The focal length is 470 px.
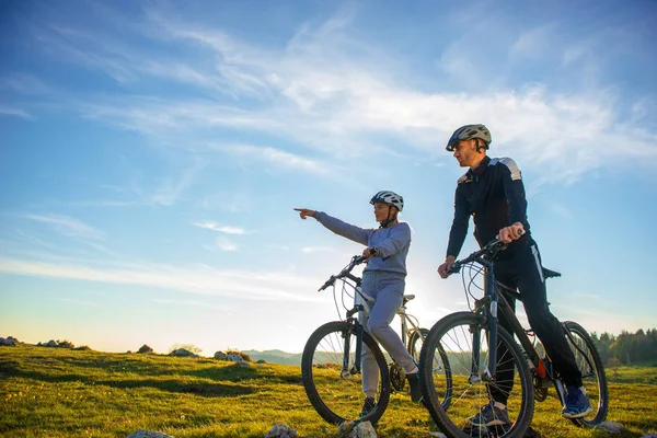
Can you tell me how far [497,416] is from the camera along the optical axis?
18.8ft

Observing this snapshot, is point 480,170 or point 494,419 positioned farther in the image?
point 480,170

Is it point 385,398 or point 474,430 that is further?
point 385,398

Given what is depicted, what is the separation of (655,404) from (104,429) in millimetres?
16350

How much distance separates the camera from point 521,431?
5281mm

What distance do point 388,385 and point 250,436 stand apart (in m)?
2.13

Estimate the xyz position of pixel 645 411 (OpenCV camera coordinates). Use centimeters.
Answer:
(902, 547, 1330)

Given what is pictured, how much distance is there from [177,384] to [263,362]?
1254 cm

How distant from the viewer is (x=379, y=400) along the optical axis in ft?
22.3

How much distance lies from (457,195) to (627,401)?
14.3 metres

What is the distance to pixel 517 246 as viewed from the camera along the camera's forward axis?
249 inches

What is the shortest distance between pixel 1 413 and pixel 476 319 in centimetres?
1223

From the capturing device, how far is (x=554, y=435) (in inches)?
267

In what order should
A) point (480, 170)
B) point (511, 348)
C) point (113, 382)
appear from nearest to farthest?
point (511, 348) < point (480, 170) < point (113, 382)

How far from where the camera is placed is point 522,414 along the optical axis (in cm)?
532

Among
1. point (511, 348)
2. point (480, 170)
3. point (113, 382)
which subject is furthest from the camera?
point (113, 382)

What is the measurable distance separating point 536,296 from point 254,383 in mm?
16527

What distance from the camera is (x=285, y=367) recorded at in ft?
91.0

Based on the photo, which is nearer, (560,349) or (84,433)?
(560,349)

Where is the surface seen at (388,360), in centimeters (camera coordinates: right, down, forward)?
(89, 212, 700)

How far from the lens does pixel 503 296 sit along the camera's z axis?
6.20 m

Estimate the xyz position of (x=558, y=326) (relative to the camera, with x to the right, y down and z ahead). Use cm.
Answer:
(307, 144, 623)

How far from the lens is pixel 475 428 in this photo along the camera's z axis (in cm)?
566
